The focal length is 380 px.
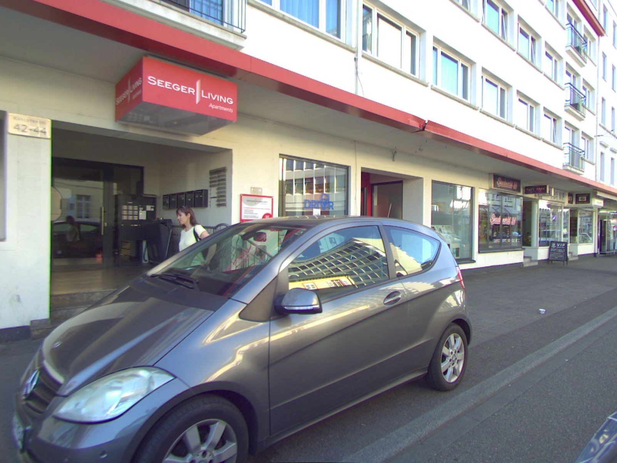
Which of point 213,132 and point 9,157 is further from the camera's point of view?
point 213,132

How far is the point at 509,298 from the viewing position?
27.0 ft

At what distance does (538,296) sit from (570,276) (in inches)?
198

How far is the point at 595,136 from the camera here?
73.0 feet

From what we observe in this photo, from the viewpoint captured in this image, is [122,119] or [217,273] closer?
[217,273]

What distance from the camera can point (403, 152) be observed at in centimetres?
984

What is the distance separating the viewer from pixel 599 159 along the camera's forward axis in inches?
885

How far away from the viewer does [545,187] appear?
48.0 feet

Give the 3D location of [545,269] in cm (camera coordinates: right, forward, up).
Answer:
(855, 1377, -134)

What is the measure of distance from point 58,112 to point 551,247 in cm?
1900

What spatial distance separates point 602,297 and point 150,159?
1089 centimetres

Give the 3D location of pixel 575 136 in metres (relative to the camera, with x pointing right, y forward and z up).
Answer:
(14.39, 20.45, 4.93)

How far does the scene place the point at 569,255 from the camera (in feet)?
56.2

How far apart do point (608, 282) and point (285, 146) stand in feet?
34.5

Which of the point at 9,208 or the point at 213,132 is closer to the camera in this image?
the point at 9,208

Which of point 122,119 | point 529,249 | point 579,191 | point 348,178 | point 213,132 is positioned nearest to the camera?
point 122,119

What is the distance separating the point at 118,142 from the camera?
8.74 meters

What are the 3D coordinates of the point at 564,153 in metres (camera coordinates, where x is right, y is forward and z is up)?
(12.29, 18.24, 3.62)

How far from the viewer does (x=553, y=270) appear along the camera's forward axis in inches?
543

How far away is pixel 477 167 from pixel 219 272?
11.1m

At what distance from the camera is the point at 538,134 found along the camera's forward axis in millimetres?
16020

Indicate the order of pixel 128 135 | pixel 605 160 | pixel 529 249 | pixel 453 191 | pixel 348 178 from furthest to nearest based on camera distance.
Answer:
pixel 605 160 → pixel 529 249 → pixel 453 191 → pixel 348 178 → pixel 128 135

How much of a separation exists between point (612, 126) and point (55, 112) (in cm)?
3022
